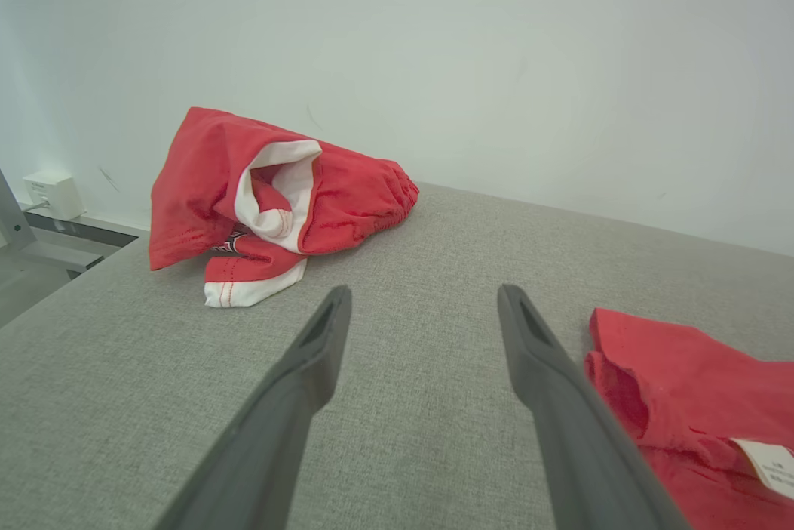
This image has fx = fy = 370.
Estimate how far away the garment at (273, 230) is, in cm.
25.1
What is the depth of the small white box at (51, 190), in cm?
74.7
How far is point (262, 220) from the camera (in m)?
0.24
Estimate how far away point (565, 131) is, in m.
0.55
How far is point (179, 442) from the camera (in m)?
0.17
